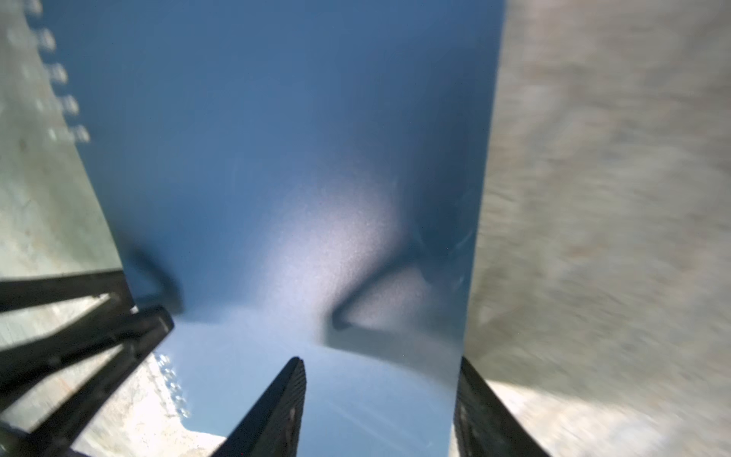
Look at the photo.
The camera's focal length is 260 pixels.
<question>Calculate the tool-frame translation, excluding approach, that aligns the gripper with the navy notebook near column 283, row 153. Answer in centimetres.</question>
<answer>left by 2.9 and up by 7.0</answer>
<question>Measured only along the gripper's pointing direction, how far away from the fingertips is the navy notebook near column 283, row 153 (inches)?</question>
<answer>0.9</answer>
